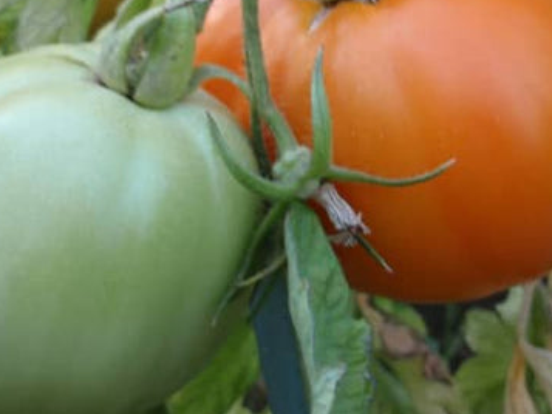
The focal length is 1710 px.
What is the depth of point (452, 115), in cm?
33.0
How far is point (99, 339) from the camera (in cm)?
30.3
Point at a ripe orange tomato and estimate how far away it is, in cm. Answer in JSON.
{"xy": [449, 96], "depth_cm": 33.0}
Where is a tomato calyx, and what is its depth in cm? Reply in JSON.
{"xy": [311, 184], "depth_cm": 31.0}
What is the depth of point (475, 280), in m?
0.352
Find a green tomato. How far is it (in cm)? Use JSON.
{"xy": [48, 246], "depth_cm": 29.7}
